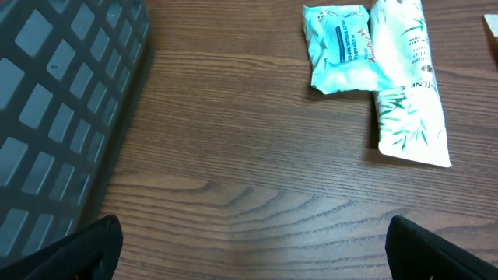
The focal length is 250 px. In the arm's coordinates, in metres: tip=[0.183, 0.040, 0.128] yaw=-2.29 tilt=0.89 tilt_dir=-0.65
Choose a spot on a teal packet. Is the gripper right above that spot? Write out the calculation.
Teal packet: pixel (346, 69)
Spot straight below the gripper: (261, 245)
Error right in the image ~ 0.088 m
Error up in the image ~ 0.162 m
Image right, in the arm's axes = (cos(yaw), sin(yaw)) = (cos(-2.29), sin(-2.29)) = (-0.659, -0.752)
Image up, in the arm's axes = (-sin(yaw), cos(yaw)) = (0.752, -0.659)
Move = error right * image right + error up * image up = 0.088 * (-0.659, -0.752) + 0.162 * (0.752, -0.659) = (0.064, -0.173) m
Goal = tip + move = (0.183, 0.040) + (0.064, -0.173) = (0.247, -0.133) m
Distance to move = sqrt(0.064**2 + (-0.173)**2) = 0.184 m
Lined up (within 0.02 m)? 0.184 >= 0.02, so no
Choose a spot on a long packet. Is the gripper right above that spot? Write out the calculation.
Long packet: pixel (412, 127)
Spot straight below the gripper: (261, 245)
Error right in the image ~ 0.137 m
Error up in the image ~ 0.097 m
Image right, in the arm's axes = (cos(yaw), sin(yaw)) = (cos(-2.29), sin(-2.29)) = (-0.659, -0.752)
Image up, in the arm's axes = (-sin(yaw), cos(yaw)) = (0.752, -0.659)
Move = error right * image right + error up * image up = 0.137 * (-0.659, -0.752) + 0.097 * (0.752, -0.659) = (-0.017, -0.167) m
Goal = tip + move = (0.183, 0.040) + (-0.017, -0.167) = (0.166, -0.127) m
Distance to move = sqrt((-0.017)**2 + (-0.167)**2) = 0.168 m
Lined up (within 0.02 m)? 0.168 >= 0.02, so no
